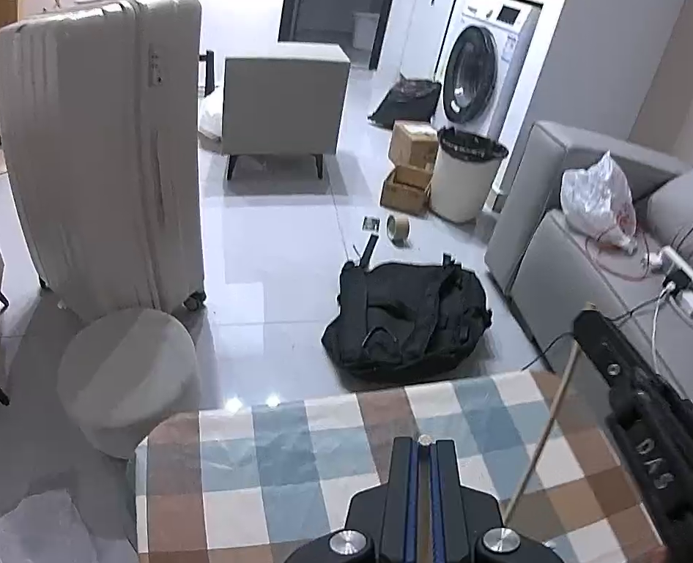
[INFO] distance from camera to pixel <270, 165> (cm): 176
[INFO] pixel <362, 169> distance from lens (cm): 185
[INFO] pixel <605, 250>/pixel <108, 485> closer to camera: pixel <108, 485>
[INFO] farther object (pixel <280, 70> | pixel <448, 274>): pixel <280, 70>
